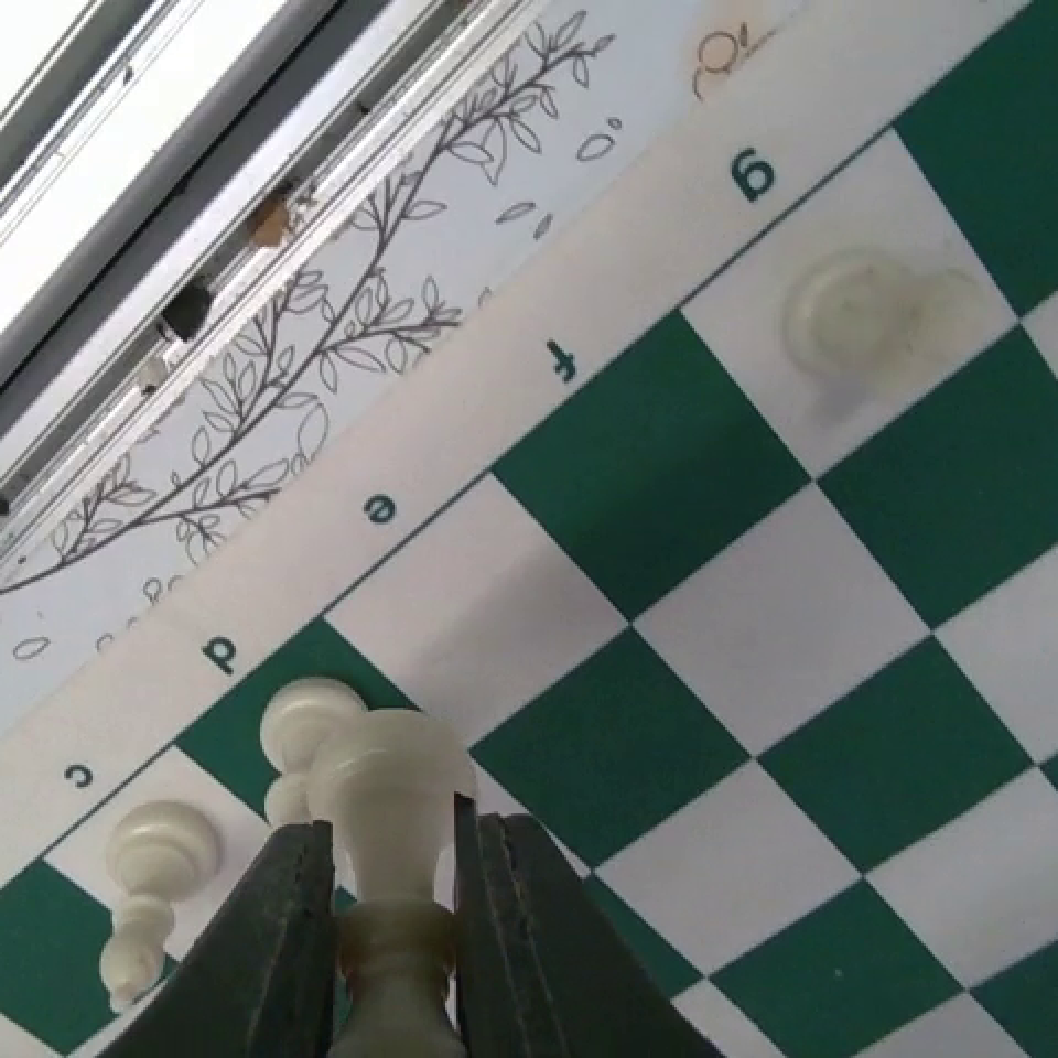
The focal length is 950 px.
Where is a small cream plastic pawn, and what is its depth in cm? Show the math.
Location: (884, 318)
Edges: (865, 382), (896, 261)
Apparent size = sqrt((896 - 865)^2 + (382 - 261)^2) = 125 px
Real size: about 1.8 cm
Distance = focal length * real size / apparent size = 950 * 1.8 / 125 = 13.7 cm
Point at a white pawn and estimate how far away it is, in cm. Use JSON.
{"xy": [164, 843], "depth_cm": 17.0}
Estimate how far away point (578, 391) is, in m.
0.145
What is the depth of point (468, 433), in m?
0.147
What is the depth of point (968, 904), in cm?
18.1
